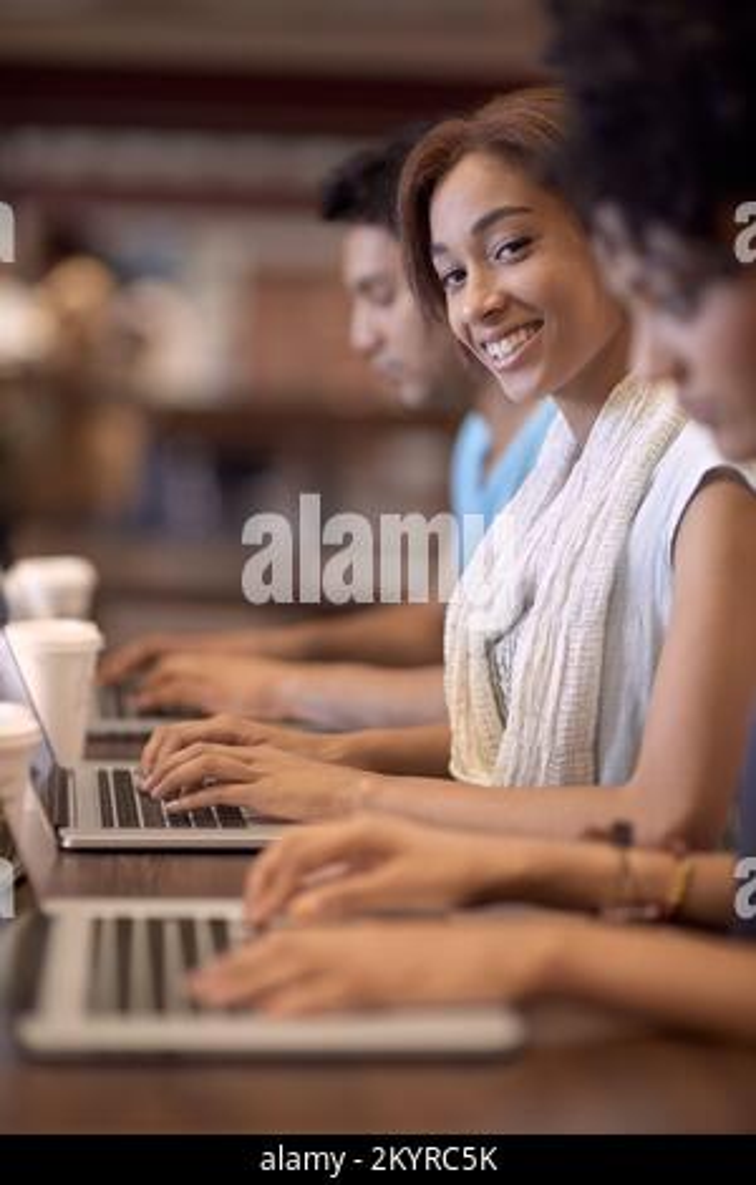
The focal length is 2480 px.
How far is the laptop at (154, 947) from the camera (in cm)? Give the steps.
Endpoints: (16, 1021), (522, 1021)
True size ≈ 34.8 cm
Size in pixels = 522 - 16 = 506 px
Depth = focal length · true size / size in pixels = 2480 · 34.8 / 506 = 170.6 cm
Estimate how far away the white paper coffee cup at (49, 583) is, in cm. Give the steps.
Endpoints: (1, 586), (97, 585)
True size ≈ 11.6 cm
Size in pixels = √((97 - 1)² + (586 - 585)²) = 96 px
Depth = focal length · true size / size in pixels = 2480 · 11.6 / 96 = 299.7 cm
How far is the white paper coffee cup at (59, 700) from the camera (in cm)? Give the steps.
Endpoints: (19, 621), (79, 762)
True size ≈ 14.8 cm
Size in pixels = √((79 - 19)² + (762 - 621)²) = 153 px
Depth = focal length · true size / size in pixels = 2480 · 14.8 / 153 = 239.9 cm
